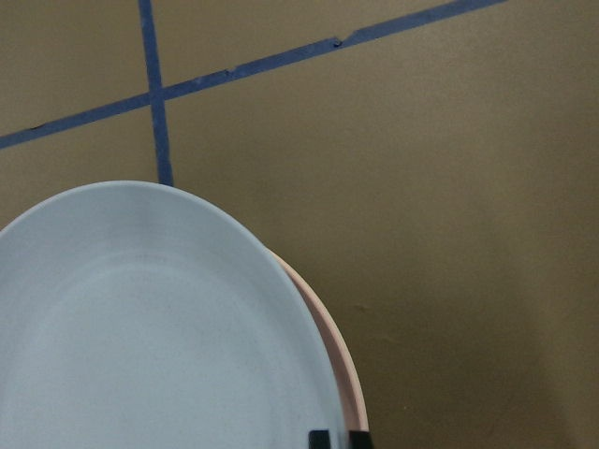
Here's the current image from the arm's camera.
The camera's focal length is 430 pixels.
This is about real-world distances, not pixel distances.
Input: Tell me how far it is between the spot at 517,354 and the spot at 138,282. Answer in a sentence.
Output: The 3D distance between the spot at 517,354 and the spot at 138,282 comes to 19.3 centimetres.
Input: Say which is nearer to the lens: the spot at 85,389 or the spot at 492,137. Answer in a sentence.
Output: Of the spot at 85,389 and the spot at 492,137, the shallower in depth is the spot at 85,389.
Input: How far does the camera sit from the spot at 138,282? Answer in a sentence.
Output: Judging by eye, the spot at 138,282 is 20.8 centimetres from the camera.
Input: Compute the depth of the spot at 184,304 in camera coordinates. Answer in a sentence.
Output: The camera's distance to the spot at 184,304 comes out to 20.3 centimetres.
Input: The spot at 243,432 is how far from the spot at 133,356? Answer in a sentence.
Output: Measured point to point, the spot at 133,356 and the spot at 243,432 are 6.3 centimetres apart.
Input: Give me the depth of the spot at 133,356. Tell me briefly.
Output: The spot at 133,356 sits 20.3 centimetres from the camera.
Input: Is the spot at 243,432 more distant from the camera than 30 centimetres? (yes/no)
Output: no
